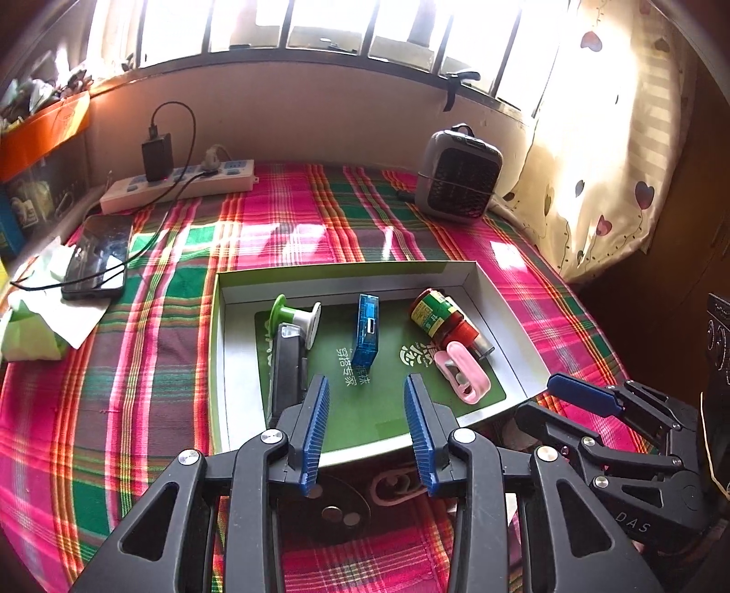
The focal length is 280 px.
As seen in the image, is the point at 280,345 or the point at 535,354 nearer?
the point at 280,345

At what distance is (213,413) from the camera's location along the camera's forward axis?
0.13 metres

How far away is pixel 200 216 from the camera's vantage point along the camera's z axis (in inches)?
11.69

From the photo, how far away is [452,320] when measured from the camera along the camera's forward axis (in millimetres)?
215

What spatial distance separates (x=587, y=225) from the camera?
448 millimetres

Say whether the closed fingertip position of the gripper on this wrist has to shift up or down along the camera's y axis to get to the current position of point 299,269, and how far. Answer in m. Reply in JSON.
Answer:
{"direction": "up", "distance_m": 0.067}

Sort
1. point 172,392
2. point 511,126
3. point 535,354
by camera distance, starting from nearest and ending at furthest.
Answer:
1. point 172,392
2. point 535,354
3. point 511,126

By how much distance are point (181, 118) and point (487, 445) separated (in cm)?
57.8

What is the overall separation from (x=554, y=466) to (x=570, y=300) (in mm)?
389

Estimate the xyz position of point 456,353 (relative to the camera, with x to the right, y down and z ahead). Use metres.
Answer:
(0.068, 0.032, 0.199)

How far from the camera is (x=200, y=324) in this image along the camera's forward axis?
0.20 m

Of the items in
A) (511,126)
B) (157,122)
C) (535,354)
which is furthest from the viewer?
(511,126)

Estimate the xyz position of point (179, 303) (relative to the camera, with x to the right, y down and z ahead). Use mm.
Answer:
(-160, -6, 207)

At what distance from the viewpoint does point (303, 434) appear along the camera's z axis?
0.08 meters

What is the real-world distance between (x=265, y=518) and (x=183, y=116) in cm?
55.7

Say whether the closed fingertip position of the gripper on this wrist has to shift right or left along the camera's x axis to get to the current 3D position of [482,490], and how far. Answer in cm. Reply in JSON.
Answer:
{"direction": "right", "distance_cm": 3.0}

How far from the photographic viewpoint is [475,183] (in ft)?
1.16

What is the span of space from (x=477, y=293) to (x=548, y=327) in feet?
0.37

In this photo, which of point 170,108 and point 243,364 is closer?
point 243,364

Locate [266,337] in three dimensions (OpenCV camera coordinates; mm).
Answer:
(-75, 21, 205)

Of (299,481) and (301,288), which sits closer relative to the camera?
(299,481)

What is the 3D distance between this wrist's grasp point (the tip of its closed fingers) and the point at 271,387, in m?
0.06

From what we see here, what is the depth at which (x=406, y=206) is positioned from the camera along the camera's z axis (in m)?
0.41

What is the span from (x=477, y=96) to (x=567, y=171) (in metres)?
0.25

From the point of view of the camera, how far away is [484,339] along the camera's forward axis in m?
0.24

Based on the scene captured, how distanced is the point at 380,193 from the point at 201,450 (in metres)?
0.42

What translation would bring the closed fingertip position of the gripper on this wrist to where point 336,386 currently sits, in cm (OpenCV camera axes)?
(-1.9, 1.9, 6.1)
